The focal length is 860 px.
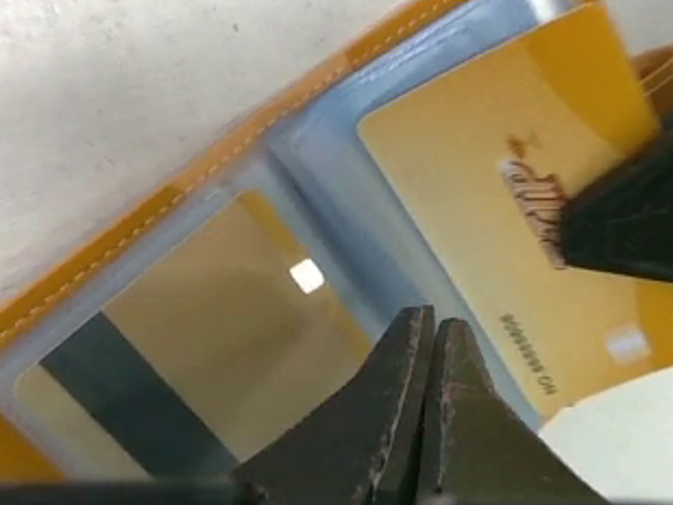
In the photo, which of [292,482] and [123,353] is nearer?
[292,482]

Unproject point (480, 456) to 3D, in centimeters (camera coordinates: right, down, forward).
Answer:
(1.4, 2.0, 8.5)

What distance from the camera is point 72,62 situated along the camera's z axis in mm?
157

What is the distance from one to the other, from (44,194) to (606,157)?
0.344 ft

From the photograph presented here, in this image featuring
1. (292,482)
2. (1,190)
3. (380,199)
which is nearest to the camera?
(292,482)

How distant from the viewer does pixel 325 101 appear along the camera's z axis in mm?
172

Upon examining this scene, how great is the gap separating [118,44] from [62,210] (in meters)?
0.031

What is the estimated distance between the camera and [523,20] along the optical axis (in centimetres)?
17.2

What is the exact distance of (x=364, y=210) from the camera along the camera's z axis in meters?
0.177

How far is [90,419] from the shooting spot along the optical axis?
0.158m

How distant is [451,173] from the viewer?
174 mm

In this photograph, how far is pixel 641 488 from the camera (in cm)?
22.7

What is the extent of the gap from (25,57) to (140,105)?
0.020m

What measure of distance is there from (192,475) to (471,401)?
0.268 ft

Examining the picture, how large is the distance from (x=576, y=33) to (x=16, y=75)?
9.9 centimetres

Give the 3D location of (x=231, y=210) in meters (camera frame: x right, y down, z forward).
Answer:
(-0.019, -0.008, 0.168)

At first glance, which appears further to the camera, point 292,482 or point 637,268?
point 637,268

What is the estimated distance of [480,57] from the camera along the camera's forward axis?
0.533 ft

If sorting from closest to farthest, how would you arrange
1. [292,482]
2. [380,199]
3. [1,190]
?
[292,482] → [1,190] → [380,199]

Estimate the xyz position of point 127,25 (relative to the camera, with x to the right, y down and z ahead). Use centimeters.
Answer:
(-3.7, -4.1, 15.9)

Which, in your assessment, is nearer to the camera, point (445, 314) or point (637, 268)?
point (637, 268)

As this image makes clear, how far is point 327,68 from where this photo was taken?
0.173m

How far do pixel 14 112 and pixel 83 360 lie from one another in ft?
0.146
